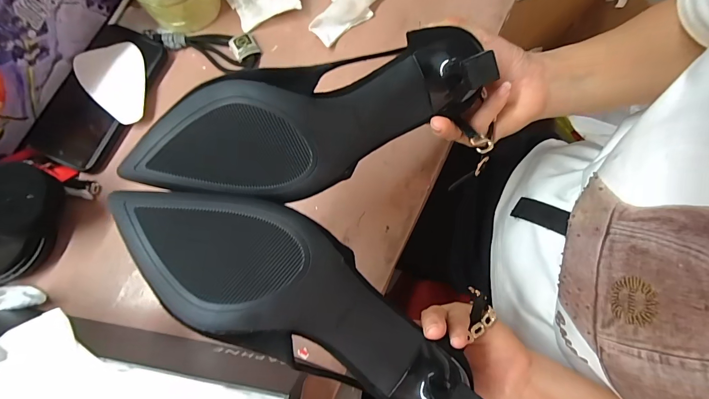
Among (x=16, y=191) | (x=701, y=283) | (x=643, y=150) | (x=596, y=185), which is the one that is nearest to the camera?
(x=701, y=283)

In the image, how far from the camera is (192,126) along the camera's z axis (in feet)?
0.617

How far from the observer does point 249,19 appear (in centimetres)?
39.7

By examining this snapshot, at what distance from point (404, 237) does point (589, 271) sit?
160 millimetres

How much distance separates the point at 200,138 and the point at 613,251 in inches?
10.71

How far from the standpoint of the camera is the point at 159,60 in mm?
387

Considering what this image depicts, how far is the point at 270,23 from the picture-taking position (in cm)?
39.7

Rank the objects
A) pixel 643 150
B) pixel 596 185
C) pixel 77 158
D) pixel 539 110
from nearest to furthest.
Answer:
pixel 643 150 → pixel 596 185 → pixel 539 110 → pixel 77 158

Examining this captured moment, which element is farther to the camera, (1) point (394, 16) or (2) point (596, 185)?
(1) point (394, 16)

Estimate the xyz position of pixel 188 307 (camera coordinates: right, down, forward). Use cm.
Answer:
(-8.0, 5.2, 16.4)

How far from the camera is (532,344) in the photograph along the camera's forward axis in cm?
32.3

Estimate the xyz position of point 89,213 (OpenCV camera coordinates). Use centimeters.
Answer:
(-28.3, 1.5, 36.3)

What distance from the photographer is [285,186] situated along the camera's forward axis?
7.84 inches

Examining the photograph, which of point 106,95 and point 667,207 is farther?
point 106,95

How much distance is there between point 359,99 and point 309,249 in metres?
0.094

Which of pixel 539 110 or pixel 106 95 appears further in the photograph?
pixel 106 95

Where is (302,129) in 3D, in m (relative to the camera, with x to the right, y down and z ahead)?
(-0.029, -0.039, 0.189)

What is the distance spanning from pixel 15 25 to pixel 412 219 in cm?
42.1

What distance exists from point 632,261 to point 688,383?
0.069 metres

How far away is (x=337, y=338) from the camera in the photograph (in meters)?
0.188

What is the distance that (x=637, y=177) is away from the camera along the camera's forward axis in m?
0.217

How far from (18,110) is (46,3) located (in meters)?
0.112

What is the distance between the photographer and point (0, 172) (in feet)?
1.005
